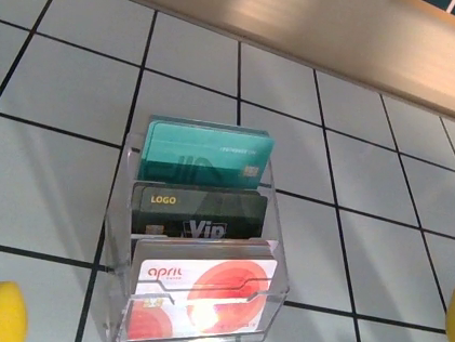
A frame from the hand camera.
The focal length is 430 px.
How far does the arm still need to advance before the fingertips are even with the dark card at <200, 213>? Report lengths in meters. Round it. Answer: 0.16 meters
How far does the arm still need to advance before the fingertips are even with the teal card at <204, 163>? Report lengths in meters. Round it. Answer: 0.19 meters
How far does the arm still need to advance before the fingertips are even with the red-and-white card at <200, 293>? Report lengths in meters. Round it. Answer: 0.12 meters
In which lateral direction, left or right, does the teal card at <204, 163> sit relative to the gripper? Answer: Left
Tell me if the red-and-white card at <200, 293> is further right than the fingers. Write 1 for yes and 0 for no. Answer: 0
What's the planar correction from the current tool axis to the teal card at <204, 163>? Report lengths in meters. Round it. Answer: Left: 0.02 meters, down: 0.06 meters
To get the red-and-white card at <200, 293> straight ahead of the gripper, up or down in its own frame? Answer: Down
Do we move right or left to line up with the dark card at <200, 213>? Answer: Left
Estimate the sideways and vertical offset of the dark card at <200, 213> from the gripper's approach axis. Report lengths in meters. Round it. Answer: Left: 0.02 meters, down: 0.08 meters
